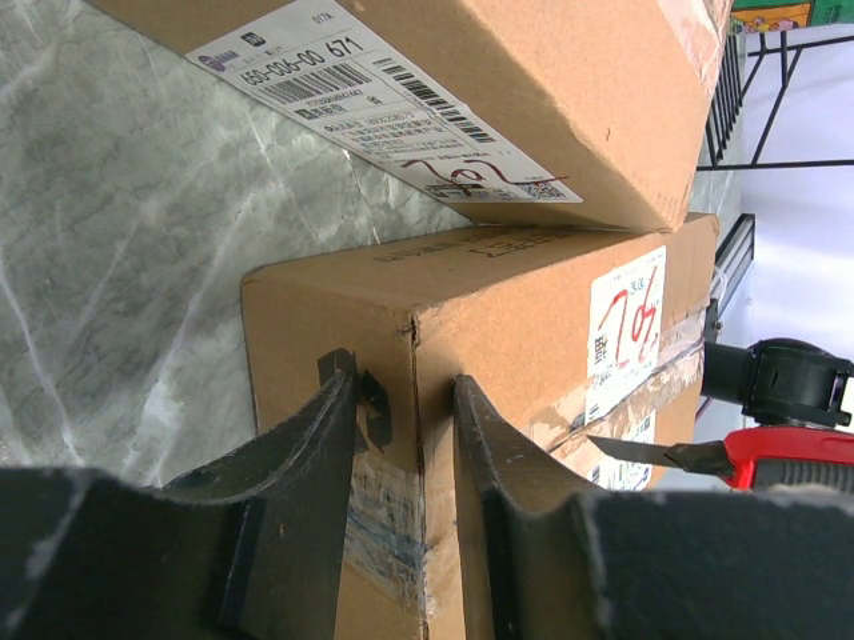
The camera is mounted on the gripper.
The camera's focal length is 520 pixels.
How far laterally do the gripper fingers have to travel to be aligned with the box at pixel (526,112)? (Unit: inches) 1.3in to the right
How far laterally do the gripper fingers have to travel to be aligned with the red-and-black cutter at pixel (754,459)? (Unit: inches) 4.7in to the right
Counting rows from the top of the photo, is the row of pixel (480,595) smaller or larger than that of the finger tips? larger
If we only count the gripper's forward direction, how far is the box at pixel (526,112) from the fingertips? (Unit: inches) about 2.2in
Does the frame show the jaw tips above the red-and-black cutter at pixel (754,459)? yes
